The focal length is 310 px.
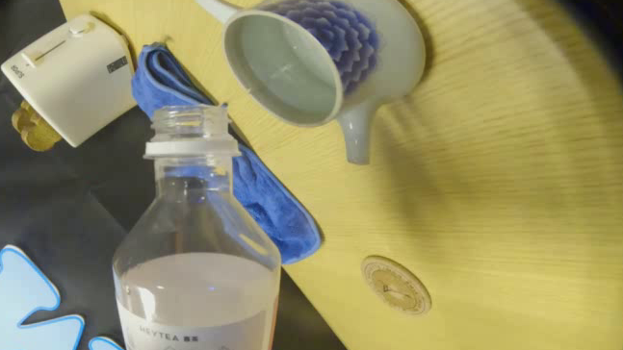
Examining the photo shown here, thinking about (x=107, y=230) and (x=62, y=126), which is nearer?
(x=62, y=126)

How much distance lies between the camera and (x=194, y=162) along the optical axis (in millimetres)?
98

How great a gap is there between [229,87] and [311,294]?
466 millimetres

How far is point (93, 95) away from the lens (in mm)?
350

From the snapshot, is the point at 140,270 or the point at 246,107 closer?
the point at 140,270

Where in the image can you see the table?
[499, 168]

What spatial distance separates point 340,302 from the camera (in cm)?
49.8

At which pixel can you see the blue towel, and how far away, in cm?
(248,177), 39.4 cm

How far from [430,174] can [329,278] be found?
312mm

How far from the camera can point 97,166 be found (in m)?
0.449

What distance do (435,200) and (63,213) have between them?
0.545 m

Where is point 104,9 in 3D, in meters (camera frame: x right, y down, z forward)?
(-0.241, -0.286, 0.302)

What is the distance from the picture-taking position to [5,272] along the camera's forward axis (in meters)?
0.312

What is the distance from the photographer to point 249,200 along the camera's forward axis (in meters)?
0.431

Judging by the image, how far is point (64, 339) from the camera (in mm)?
343

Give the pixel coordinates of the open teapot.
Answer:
(321, 58)

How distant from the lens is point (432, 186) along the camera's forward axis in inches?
8.64

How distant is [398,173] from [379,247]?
0.384 ft

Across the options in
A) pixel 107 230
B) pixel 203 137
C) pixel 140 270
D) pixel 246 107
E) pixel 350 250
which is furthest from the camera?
pixel 107 230

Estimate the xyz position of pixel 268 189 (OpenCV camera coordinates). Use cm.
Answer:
(-5.6, 2.2, 39.6)
